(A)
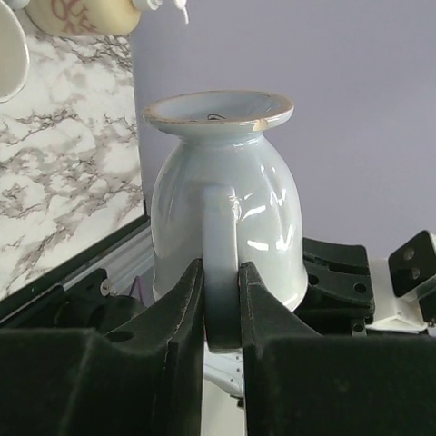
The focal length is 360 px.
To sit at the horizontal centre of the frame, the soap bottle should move right.
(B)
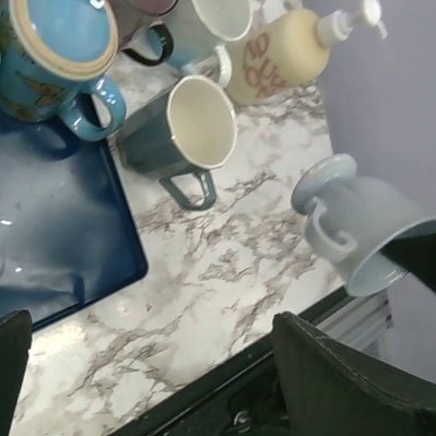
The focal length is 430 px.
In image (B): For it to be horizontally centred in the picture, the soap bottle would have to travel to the left.
